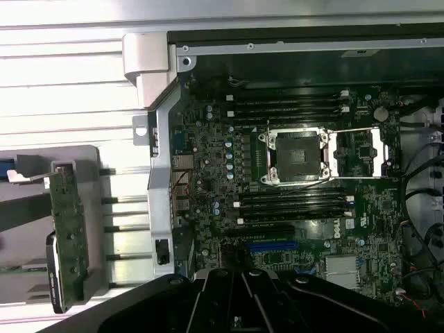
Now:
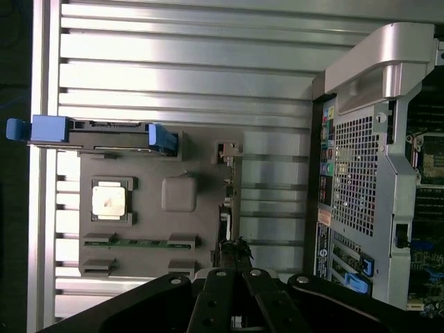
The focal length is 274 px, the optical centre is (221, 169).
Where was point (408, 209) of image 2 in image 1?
[164, 224]
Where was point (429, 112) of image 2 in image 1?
[279, 107]
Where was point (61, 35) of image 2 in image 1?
out of view
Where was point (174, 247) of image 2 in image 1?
[30, 271]
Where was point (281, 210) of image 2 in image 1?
[145, 222]
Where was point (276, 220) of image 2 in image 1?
[141, 233]
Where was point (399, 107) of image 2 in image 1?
[160, 117]
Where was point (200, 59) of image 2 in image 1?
[44, 78]
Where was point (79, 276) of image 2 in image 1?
out of view
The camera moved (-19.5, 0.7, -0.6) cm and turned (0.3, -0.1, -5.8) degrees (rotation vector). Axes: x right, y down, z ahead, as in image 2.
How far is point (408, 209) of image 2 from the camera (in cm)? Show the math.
In image 1: (164, 224)
Lens distortion: small
With the camera's turn undone = (164, 224) rotated by (-0.3, 0.1, 5.8) degrees = (159, 219)
Disparity in x = 159 − 408 = -249 px
Pixels from centre = 159 − 221 = -62 px
Depth = (focal length × move right − pixels from centre × move ahead) / disparity = (274 × (-19.5) − (-62) × (-0.6)) / (-249) = (-5343 − 37.2) / (-249) = -5380.2 / (-249) = 21.6 cm
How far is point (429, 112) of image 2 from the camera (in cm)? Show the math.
In image 1: (279, 107)
Lens distortion: small
With the camera's turn undone = (279, 107) rotated by (-0.3, 0.1, 5.8) degrees = (285, 115)
Disparity in x = 285 − 429 = -144 px
Pixels from centre = 285 − 221 = 64 px
Depth = (focal length × move right − pixels from centre × move ahead) / disparity = (274 × (-19.5) − 64 × (-0.6)) / (-144) = (-5343 − (-38.4)) / (-144) = -5304.6 / (-144) = 36.8 cm
